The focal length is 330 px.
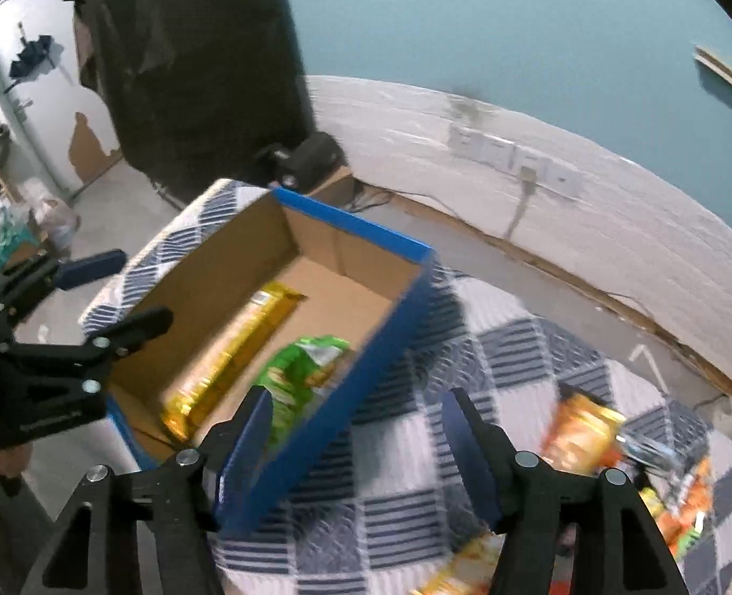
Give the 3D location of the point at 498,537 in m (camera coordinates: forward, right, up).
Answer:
(0.188, 0.104, -0.183)

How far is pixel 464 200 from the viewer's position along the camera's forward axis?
0.887 meters

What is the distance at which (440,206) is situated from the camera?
967 millimetres

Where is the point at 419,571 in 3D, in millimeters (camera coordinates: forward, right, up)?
(209, 49, -237)

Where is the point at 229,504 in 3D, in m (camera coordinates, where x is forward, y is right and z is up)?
(0.068, -0.035, -0.054)

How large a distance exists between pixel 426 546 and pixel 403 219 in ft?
3.053

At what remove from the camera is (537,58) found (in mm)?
466

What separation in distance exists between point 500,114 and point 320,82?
0.568 m

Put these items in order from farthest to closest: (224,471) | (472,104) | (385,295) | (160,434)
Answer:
(472,104)
(385,295)
(160,434)
(224,471)

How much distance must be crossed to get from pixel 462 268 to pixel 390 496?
73.5 centimetres

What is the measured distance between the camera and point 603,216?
0.614m

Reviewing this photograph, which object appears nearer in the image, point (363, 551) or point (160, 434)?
point (363, 551)

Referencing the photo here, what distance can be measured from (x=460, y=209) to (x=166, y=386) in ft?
2.841

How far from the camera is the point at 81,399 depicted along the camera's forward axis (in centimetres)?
9.5

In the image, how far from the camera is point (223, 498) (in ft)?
0.214

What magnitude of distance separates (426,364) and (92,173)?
283.1 centimetres

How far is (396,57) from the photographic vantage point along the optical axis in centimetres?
66.7

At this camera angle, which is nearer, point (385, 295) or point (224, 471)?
point (224, 471)

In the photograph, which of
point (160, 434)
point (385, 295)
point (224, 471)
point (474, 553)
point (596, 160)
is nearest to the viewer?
point (224, 471)

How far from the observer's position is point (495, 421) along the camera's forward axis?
0.926 ft

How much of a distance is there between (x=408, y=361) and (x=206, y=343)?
25.1 centimetres

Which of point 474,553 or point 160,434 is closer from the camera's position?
point 474,553

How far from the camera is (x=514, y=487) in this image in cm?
6.8
